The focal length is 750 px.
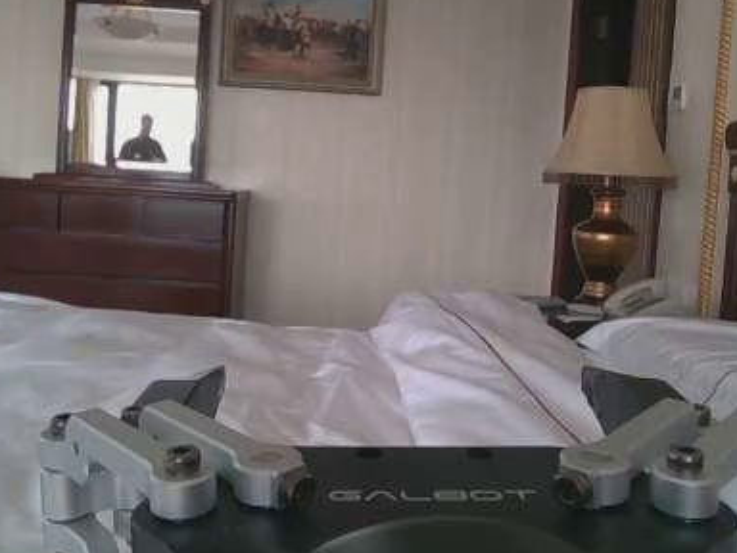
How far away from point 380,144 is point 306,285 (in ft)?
2.589

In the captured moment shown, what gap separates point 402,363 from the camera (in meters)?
1.289

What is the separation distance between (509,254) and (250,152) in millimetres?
1388

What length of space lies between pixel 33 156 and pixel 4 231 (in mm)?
593

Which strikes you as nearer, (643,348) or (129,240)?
(643,348)

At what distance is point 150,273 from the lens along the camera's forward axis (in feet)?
10.609

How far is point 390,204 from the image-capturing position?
12.235 feet

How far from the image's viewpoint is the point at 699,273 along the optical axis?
89.82 inches

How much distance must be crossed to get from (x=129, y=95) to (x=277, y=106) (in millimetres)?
711

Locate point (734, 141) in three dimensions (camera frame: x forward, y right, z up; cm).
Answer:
(196.7, 97.4, 36.1)

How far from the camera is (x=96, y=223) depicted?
3196 millimetres

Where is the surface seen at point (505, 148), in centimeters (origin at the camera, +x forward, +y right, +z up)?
(372.0, 68.6, 64.2)

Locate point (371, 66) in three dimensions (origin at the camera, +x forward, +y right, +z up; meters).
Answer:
(3.628, 0.014, 1.038)

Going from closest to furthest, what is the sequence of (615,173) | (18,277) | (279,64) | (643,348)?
1. (643,348)
2. (615,173)
3. (18,277)
4. (279,64)

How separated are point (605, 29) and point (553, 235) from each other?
1027 mm

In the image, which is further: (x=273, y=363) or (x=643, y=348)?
(x=643, y=348)

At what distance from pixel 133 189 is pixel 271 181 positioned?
28.83 inches

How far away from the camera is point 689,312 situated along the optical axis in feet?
7.595

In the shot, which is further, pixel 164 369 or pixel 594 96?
pixel 594 96

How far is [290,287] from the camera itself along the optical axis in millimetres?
3761

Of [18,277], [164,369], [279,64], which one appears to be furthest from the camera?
[279,64]

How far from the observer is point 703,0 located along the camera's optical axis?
2.304 m

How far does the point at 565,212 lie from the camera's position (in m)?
3.654
